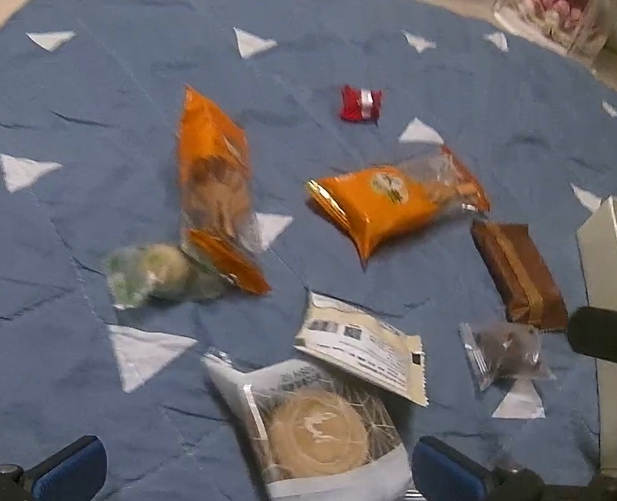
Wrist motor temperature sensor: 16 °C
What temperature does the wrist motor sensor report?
The wrist motor sensor reports a temperature of 16 °C.
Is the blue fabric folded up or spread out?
Spread out
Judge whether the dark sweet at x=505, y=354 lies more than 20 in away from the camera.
nope
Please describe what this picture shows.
Several individually wrapped snacks and sweets lie scattered on a blue quilted fabric patterned with white triangles, with parts of a gripper visible at the edges.
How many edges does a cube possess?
Twelve edges
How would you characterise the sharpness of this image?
Soft and slightly blurred
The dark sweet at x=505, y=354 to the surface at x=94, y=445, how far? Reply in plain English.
Roughly 8.7 in.
